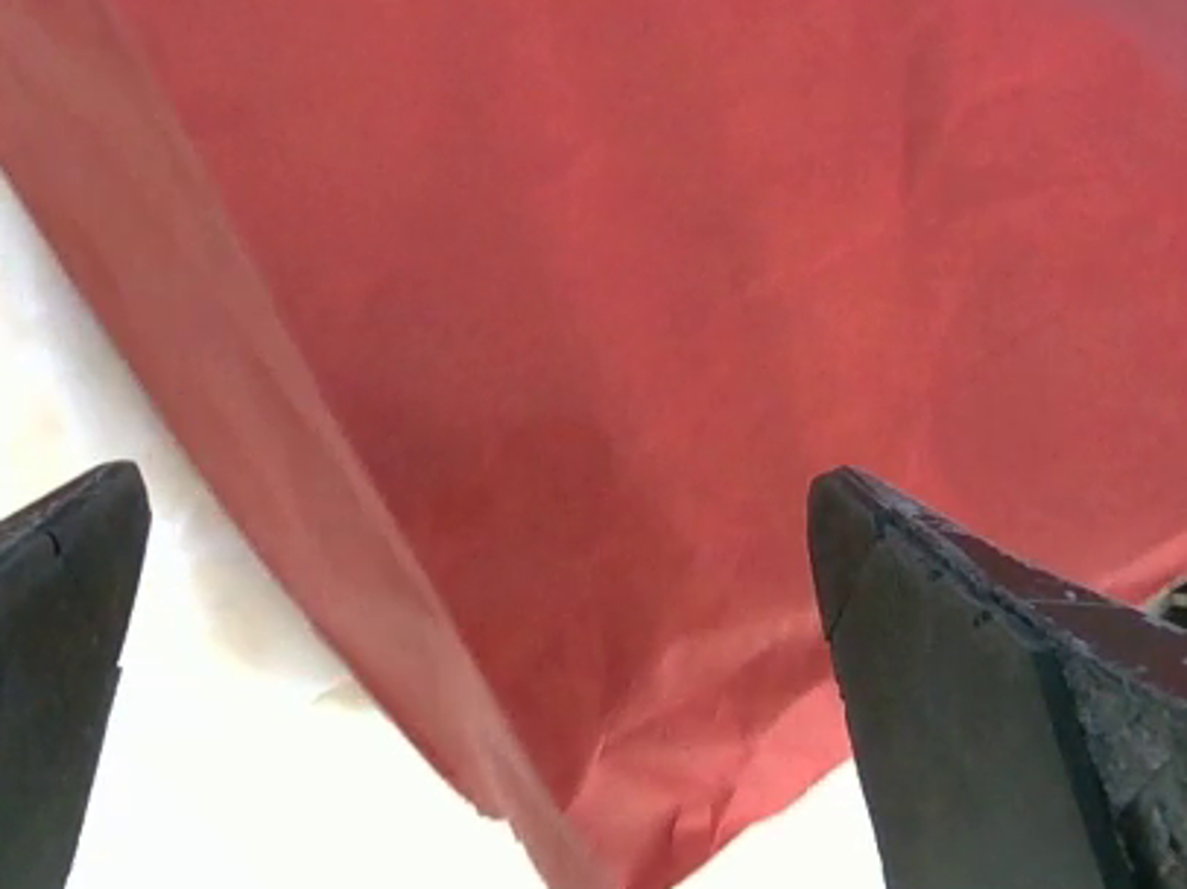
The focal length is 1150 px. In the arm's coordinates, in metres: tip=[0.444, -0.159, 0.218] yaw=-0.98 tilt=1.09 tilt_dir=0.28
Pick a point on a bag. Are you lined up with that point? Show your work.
Bag: at (583, 97)
Spot straight below the gripper: (333, 498)
Offset right in the picture ≈ 0.039 m
Offset up in the picture ≈ 0.070 m
Picture right, in the arm's axes = (cos(yaw), sin(yaw)) = (cos(-0.98), sin(-0.98)) = (0.557, -0.830)
Picture up, in the arm's axes = (-sin(yaw), cos(yaw)) = (0.830, 0.557)
Move = offset right × picture right + offset up × picture up = 0.039 × (0.557, -0.830) + 0.070 × (0.830, 0.557) = (0.080, 0.007) m
Target = tip + move = (0.444, -0.159) + (0.080, 0.007) = (0.524, -0.152) m
Length of the move = √(0.080² + 0.007²) = 0.080 m
Lined up (within 0.02 m)? 0.080 ≥ 0.02, so no
